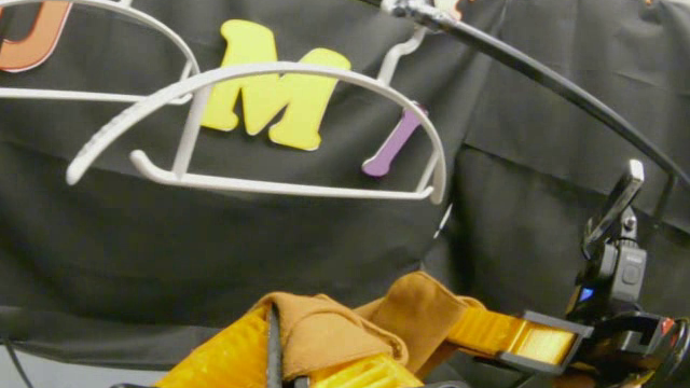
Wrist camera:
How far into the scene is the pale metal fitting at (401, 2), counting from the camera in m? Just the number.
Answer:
0.206
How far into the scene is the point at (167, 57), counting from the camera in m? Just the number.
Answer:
0.548
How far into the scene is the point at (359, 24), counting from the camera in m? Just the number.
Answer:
0.721
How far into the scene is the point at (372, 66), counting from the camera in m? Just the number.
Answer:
0.781
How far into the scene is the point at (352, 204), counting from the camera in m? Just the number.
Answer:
0.926
